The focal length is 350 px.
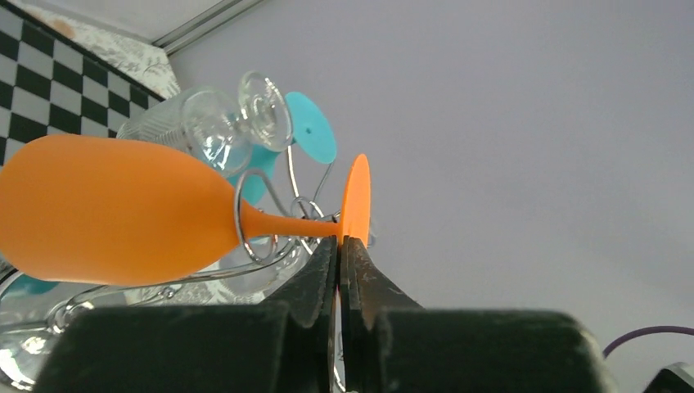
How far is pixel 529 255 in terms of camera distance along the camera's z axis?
2.061 feet

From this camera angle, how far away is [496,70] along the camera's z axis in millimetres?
597

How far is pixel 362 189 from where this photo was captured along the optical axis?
17.0cm

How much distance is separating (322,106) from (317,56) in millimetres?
92

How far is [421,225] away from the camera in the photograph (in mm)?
673

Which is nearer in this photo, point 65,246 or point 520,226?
point 65,246

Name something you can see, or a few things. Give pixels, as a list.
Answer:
- clear glass (205, 123)

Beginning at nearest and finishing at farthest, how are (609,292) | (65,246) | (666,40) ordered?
(65,246), (666,40), (609,292)

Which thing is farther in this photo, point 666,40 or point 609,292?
point 609,292

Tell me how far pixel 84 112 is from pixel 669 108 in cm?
85.7

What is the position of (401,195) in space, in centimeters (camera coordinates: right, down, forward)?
(10.1, -1.0, 67.4)

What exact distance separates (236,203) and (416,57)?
22.77 inches

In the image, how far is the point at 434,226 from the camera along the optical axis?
0.666 meters

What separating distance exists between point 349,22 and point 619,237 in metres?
0.602

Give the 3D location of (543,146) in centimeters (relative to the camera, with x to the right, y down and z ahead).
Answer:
(33.2, -9.1, 59.5)

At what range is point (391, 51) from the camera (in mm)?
637

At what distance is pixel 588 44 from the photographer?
555 millimetres

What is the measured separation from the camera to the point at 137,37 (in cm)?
66.3
